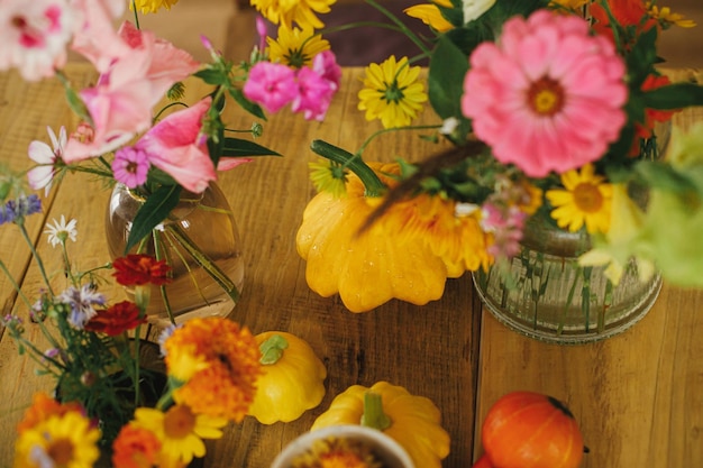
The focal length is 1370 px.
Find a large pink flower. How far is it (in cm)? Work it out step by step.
Location: (546, 93)
Endpoints: (465, 80), (621, 107)
Size in the image = sqrt((621 - 465)^2 + (107 - 80)^2) = 158 px
True size ≈ 8.2 cm
Depth = focal length * true size / size in the image = 1370 * 8.2 / 158 = 71.1 cm
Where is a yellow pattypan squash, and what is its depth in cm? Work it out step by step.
Location: (365, 253)
Endpoints: (303, 213), (439, 297)
Size in the image = sqrt((439 - 303)^2 + (297 - 213)^2) = 160 px
True size ≈ 11.3 cm
Depth = focal length * true size / size in the image = 1370 * 11.3 / 160 = 96.8 cm
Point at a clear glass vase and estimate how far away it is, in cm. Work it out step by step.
Location: (563, 291)
Endpoints: (475, 273), (650, 306)
Size in the image = sqrt((650 - 475)^2 + (306 - 273)^2) = 178 px
True size ≈ 12.1 cm
Depth = focal length * true size / size in the image = 1370 * 12.1 / 178 = 93.1 cm
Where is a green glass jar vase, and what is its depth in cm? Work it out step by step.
Location: (185, 253)
Endpoints: (121, 184), (233, 308)
Size in the image = sqrt((233 - 121)^2 + (308 - 184)^2) = 167 px
True size ≈ 11.6 cm
Depth = focal length * true size / size in the image = 1370 * 11.6 / 167 = 95.2 cm
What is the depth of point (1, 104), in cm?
115.1
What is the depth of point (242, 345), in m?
0.782
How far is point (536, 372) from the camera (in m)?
0.942
